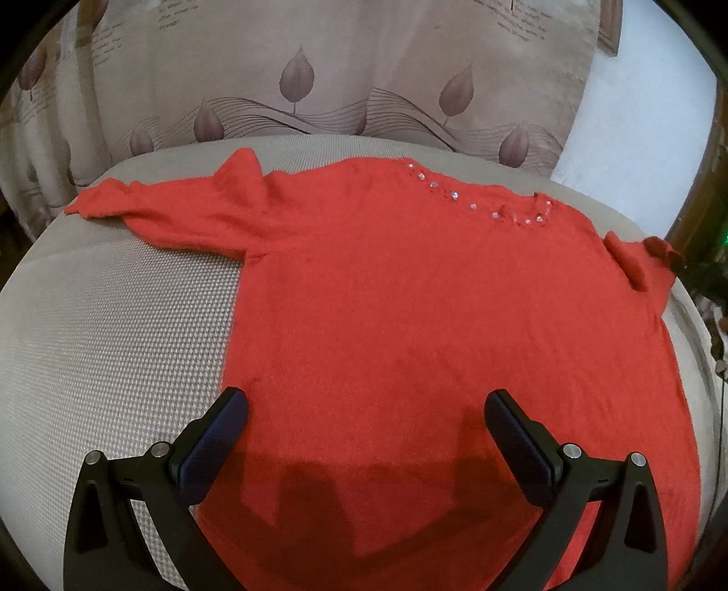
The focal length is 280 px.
depth of pixel (438,159) = 13.2 inches
pixel (420,288) camera distance = 6.5 inches
pixel (304,290) depth from viewpoint = 6.0 inches
estimated depth of pixel (473,198) = 10.1 inches
pixel (300,408) depth from viewpoint = 4.4 inches
pixel (550,354) z-depth = 5.6 inches
